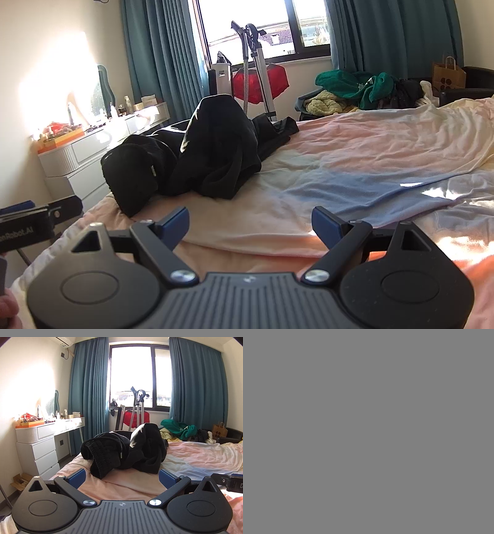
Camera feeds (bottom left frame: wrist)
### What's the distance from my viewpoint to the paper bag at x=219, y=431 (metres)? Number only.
1.41

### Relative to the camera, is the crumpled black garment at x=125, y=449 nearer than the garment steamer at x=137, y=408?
Yes

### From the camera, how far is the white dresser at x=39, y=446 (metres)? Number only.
0.98

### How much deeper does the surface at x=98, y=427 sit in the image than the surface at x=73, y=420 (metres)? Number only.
0.41

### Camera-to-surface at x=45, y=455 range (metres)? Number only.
1.07

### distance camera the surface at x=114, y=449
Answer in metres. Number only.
0.42

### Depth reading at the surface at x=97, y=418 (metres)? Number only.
2.00

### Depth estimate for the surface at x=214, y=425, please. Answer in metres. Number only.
1.47

